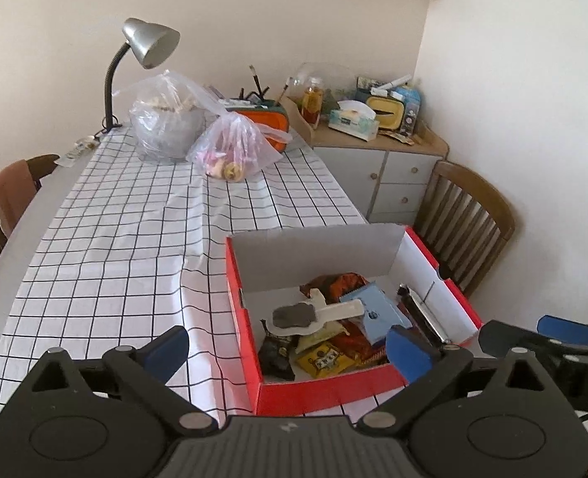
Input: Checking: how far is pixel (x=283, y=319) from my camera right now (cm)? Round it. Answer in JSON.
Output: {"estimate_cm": 36}
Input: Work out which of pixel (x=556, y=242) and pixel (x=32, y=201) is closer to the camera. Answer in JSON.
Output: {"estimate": "pixel (x=32, y=201)"}
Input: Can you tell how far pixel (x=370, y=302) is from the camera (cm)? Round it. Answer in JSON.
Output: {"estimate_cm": 38}
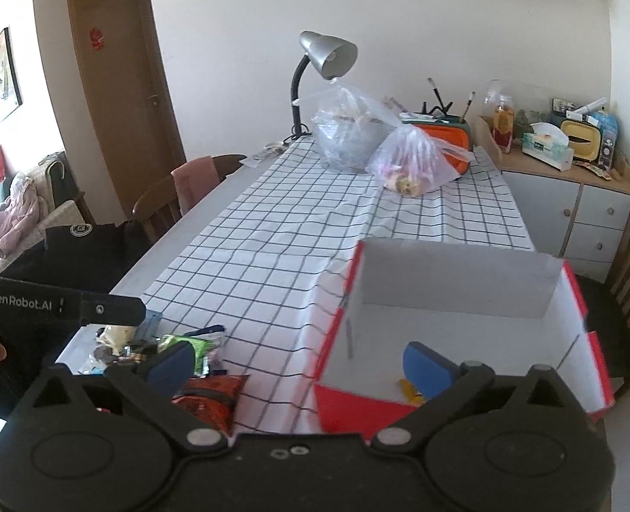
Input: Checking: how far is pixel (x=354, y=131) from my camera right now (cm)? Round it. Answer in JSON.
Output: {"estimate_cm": 78}
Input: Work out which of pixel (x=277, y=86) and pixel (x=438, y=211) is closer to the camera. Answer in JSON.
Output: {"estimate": "pixel (x=438, y=211)"}
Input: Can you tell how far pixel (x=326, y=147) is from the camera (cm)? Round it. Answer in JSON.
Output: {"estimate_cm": 84}
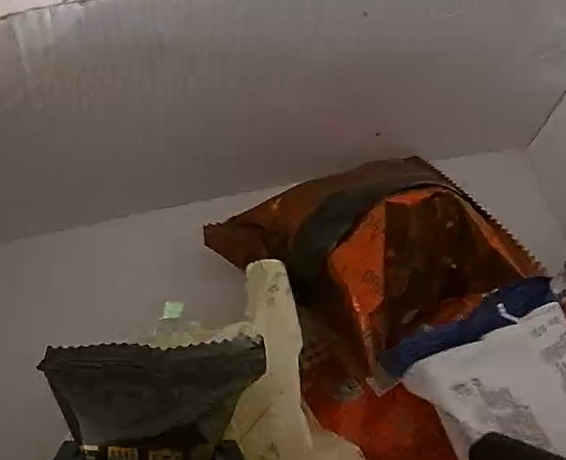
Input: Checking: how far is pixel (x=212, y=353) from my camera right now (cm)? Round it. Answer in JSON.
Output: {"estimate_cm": 15}
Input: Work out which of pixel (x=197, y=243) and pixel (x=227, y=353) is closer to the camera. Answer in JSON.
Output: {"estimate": "pixel (x=227, y=353)"}
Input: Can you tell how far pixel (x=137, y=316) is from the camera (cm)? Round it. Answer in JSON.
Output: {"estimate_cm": 23}
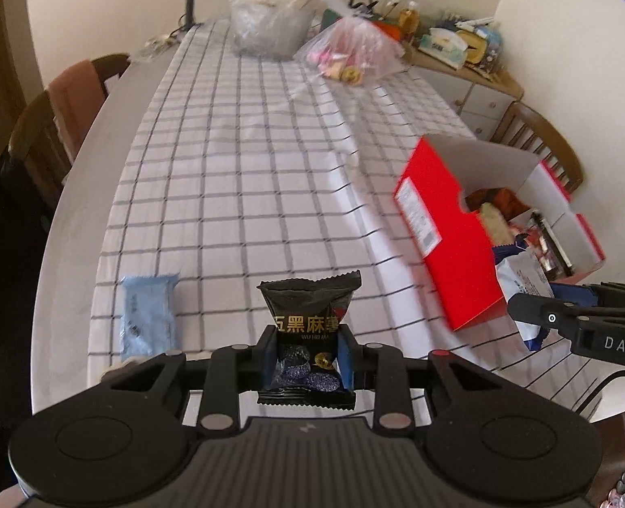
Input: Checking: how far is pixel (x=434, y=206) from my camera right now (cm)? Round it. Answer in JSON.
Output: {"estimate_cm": 32}
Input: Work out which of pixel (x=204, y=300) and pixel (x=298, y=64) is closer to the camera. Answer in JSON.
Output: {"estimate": "pixel (x=204, y=300)"}
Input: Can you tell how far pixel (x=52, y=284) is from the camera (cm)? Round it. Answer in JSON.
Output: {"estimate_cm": 25}
